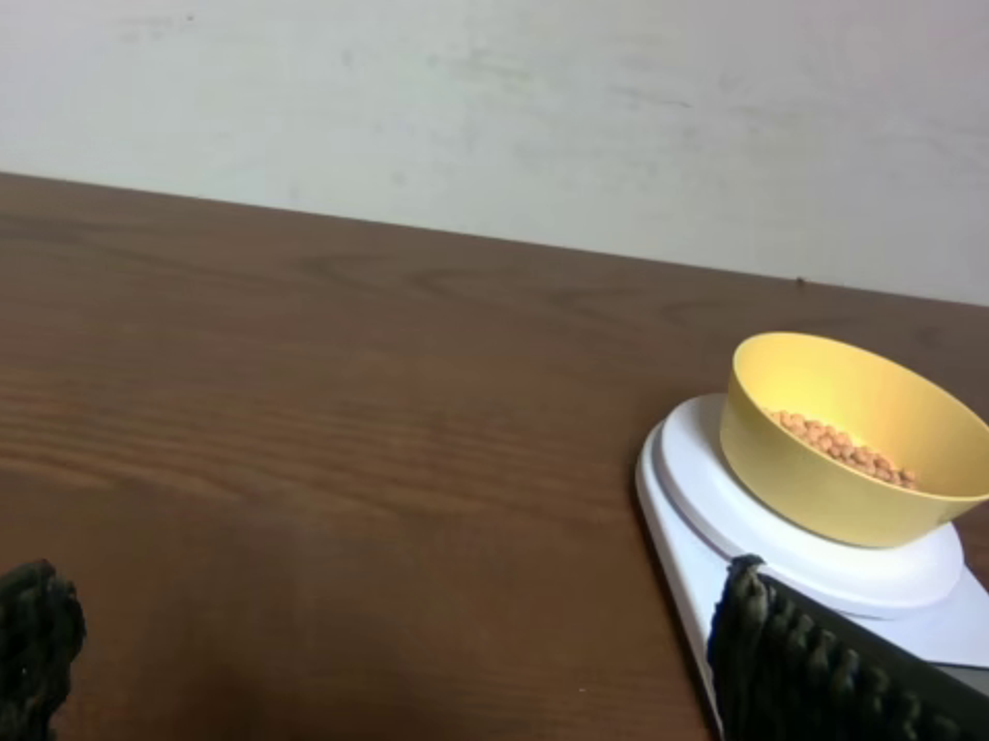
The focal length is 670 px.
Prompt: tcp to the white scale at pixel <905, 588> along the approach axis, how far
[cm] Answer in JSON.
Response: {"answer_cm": 14.6}

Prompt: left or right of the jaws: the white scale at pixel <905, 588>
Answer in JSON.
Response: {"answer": "right"}

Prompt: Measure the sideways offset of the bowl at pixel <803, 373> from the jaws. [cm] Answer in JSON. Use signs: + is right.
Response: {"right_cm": 21.4}

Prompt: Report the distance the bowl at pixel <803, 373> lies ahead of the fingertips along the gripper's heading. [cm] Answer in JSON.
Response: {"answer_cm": 25.1}

